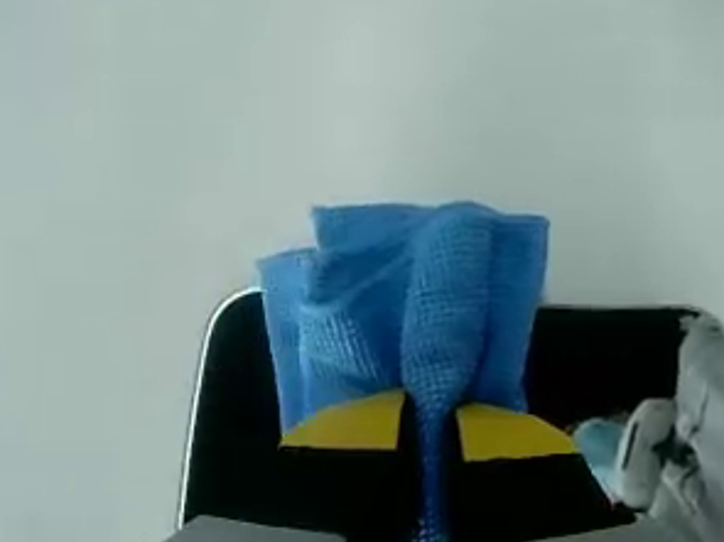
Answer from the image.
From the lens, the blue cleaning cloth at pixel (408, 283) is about 5.0 in away.
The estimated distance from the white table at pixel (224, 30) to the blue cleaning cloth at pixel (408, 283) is 6.0 in.
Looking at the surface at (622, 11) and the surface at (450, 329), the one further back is the surface at (622, 11).
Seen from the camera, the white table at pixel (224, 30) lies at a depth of 8.1 in.
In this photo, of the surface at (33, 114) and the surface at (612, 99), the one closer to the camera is the surface at (612, 99).
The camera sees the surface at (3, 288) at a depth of 6.7 in.
